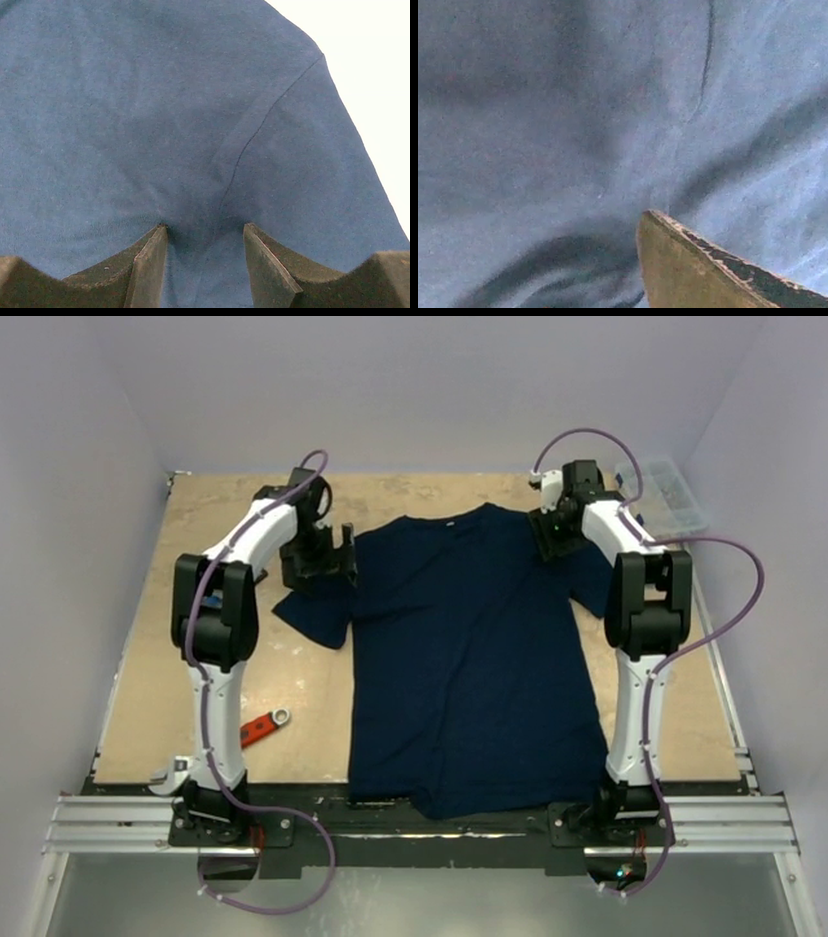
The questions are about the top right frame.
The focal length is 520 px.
Is the shirt at x=573, y=57 at a shallower depth than pixel x=653, y=152? Reply YES or NO.
YES
Need depth of pixel x=650, y=143 from the camera. Give it in cm.
approx. 17.5 cm
Am I right that pixel x=816, y=169 is closer to the camera than pixel x=447, y=212, or not? Reply YES or NO.
NO
I'm wondering how far pixel x=816, y=169 is from the shirt at x=573, y=57. Give it in cm.
approx. 12.0 cm
how far away is pixel x=755, y=269 from the camera in this shot
Give it in cm.
approx. 10.5 cm
depth of pixel x=644, y=84
Give it in cm.
approx. 15.8 cm
